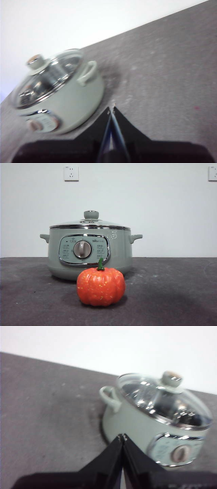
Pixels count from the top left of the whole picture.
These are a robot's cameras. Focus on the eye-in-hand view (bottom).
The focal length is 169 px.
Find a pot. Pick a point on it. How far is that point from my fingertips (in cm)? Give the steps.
Where the fingertips would meet: pixel (122, 439), depth ≈ 13.3 cm
Pot: pixel (158, 422), depth ≈ 31.0 cm
Ahead = object depth - fingertip depth = 31.0 - 13.3 = 17.7 cm
Right of the fingertips ≈ 6.7 cm
Down from the fingertips ≈ 0.4 cm
Total distance = √(ahead² + right² + down²) = √(17.7² + 6.7² + 0.4²) = 18.9 cm
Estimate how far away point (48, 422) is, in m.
0.418
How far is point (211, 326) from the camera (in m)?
0.859
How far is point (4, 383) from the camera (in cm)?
50.4
